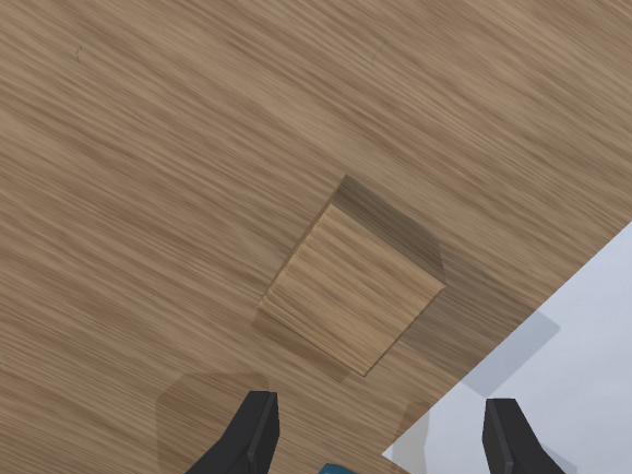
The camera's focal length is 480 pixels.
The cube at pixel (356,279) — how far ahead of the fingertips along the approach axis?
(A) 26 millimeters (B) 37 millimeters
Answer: (A) 26 millimeters
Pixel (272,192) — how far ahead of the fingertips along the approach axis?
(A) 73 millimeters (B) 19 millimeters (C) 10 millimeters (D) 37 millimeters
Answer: (A) 73 millimeters
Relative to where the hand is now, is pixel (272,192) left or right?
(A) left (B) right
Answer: (A) left
